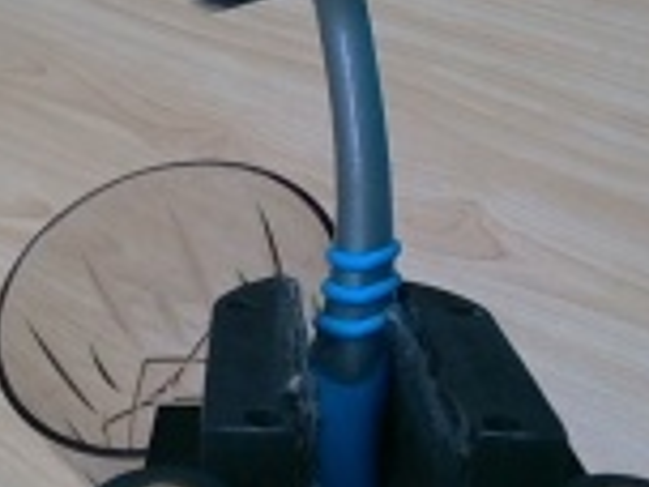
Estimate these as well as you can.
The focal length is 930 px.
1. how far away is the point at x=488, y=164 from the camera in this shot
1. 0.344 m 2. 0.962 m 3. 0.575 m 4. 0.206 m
1
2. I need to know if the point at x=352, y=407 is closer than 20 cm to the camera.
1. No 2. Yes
2
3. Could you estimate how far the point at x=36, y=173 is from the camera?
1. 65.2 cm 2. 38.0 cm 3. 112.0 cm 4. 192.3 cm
2
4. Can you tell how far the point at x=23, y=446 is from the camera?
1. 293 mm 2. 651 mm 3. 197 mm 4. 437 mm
1
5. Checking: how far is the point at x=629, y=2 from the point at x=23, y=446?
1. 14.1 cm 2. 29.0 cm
2
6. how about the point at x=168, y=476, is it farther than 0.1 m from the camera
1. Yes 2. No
2
